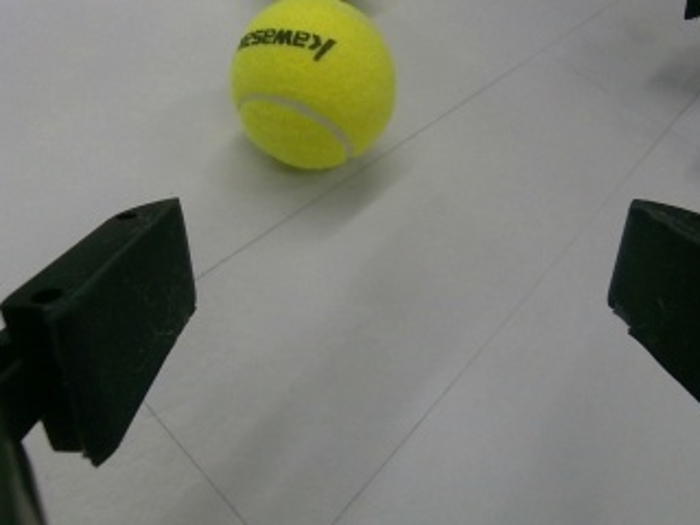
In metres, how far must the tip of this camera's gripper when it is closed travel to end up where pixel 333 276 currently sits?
0.080

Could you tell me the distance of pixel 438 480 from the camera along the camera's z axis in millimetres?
149

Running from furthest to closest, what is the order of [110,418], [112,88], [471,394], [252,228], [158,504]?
1. [112,88]
2. [252,228]
3. [471,394]
4. [158,504]
5. [110,418]

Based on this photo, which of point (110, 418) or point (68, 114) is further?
point (68, 114)

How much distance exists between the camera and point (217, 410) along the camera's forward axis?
0.151 metres

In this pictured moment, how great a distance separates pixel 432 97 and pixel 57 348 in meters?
0.236

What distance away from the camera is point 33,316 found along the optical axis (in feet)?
0.202

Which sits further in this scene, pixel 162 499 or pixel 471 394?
pixel 471 394

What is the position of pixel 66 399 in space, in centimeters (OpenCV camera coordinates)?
(-3.8, 1.8, 6.5)

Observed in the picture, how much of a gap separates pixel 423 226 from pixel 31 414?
16.4cm

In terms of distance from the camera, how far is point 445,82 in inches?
10.54

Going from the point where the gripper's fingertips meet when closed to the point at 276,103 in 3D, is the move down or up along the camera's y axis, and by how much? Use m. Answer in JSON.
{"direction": "up", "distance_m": 0.052}

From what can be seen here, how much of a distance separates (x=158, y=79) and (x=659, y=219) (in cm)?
22.6

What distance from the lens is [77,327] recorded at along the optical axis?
0.064m

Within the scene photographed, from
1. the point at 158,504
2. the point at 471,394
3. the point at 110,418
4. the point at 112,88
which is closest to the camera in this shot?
the point at 110,418

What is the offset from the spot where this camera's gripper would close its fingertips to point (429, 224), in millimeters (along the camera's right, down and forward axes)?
(26, -12, 101)

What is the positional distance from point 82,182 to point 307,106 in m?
0.097

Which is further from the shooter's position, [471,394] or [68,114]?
[68,114]

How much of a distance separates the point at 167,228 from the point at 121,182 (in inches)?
4.92

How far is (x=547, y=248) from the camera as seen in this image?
0.212 m

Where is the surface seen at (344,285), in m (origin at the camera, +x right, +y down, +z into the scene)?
(-0.002, 0.009, 0.184)

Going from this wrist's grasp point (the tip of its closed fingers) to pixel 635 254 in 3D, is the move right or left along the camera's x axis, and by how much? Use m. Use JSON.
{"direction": "right", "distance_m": 0.043}

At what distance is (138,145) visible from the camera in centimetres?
20.7

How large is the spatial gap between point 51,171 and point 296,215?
9.8 centimetres

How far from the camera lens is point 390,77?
184 millimetres

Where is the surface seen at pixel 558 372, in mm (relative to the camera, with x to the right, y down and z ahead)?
(80, 42, 178)

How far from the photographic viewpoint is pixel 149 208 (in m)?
0.090
